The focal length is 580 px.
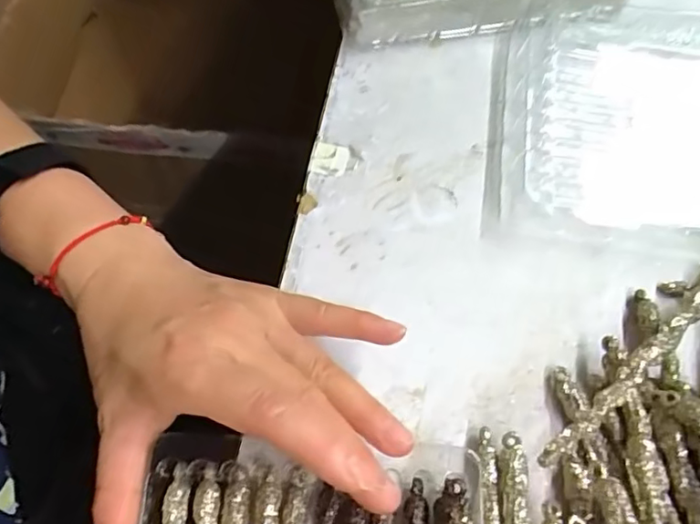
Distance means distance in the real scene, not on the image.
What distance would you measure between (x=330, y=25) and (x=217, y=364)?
1.776 feet

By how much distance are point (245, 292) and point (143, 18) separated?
2.283 feet

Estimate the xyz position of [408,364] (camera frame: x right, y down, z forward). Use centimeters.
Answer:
(2.9, 4.9, 28.2)

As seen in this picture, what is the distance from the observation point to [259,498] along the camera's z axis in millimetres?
246

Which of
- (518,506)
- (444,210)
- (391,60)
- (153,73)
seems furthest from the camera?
(153,73)

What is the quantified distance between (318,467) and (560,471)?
11.5 cm

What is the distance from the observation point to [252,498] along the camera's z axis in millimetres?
248

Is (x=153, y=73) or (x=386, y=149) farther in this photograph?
(x=153, y=73)

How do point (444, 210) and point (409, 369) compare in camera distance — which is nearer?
point (409, 369)

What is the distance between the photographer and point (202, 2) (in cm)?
74.0

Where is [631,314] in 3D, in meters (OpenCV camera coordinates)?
(0.140, 0.026, 0.287)

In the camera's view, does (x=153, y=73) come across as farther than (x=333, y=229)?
Yes

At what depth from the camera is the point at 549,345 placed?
283 mm

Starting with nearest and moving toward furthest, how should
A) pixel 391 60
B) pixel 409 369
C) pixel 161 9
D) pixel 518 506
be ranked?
pixel 518 506, pixel 409 369, pixel 391 60, pixel 161 9

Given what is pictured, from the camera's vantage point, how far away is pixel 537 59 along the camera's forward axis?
0.338m

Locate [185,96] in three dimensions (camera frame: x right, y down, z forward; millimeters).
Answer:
(-249, -254, 865)

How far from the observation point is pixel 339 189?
1.045 ft

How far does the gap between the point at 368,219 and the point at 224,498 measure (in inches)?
5.93

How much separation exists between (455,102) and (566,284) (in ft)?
0.407

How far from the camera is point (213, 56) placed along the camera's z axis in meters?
0.794

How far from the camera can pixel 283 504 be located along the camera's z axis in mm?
249

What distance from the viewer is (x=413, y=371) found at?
28.0 cm

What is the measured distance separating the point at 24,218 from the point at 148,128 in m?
0.300
